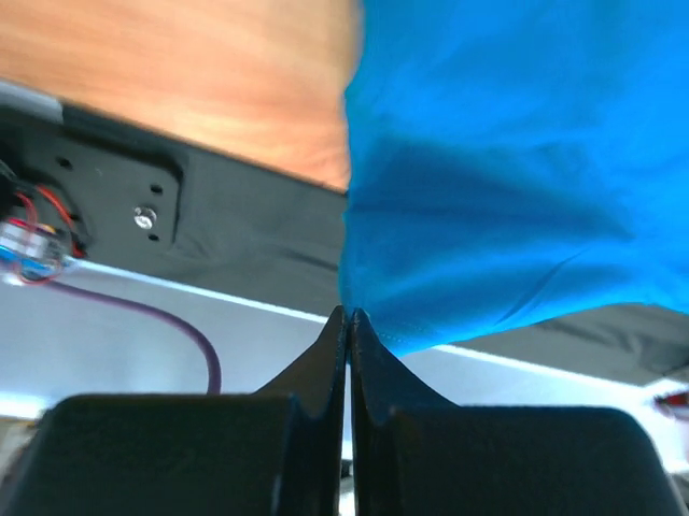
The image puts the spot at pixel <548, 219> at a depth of 21.6cm.
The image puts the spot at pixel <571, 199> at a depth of 20.9cm.
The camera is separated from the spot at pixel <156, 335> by 34.4cm.
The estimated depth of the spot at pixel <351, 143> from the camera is 18.7cm.
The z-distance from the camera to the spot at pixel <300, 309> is 30.2cm.
